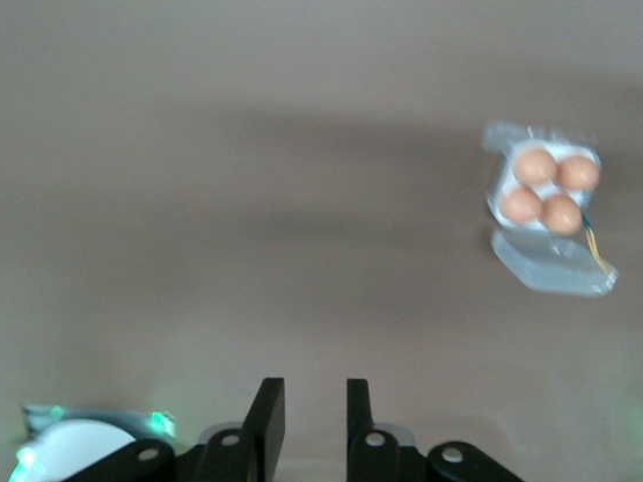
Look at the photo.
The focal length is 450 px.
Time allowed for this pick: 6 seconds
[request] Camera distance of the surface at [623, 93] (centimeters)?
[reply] 46.3 cm
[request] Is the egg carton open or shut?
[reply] Open
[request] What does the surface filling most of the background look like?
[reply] It is a plain greyish-beige surface with soft, blurry darker bands across it.
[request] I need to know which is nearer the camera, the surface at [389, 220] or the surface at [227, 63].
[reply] The surface at [227, 63]
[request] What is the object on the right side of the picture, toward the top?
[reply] It is a clear plastic carton holding four brown eggs.
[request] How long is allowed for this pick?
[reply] 6 seconds
